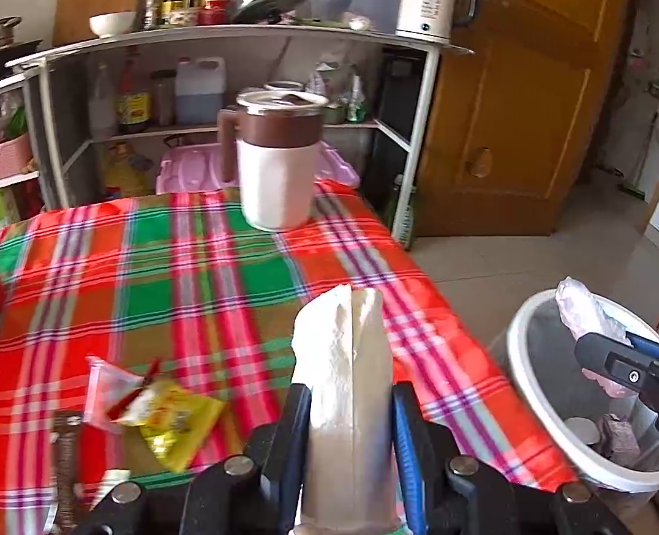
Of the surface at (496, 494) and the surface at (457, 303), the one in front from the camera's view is the surface at (496, 494).
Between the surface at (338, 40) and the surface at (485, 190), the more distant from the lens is the surface at (485, 190).
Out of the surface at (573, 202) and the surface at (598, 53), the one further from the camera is the surface at (573, 202).
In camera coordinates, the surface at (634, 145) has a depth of 2477 mm.
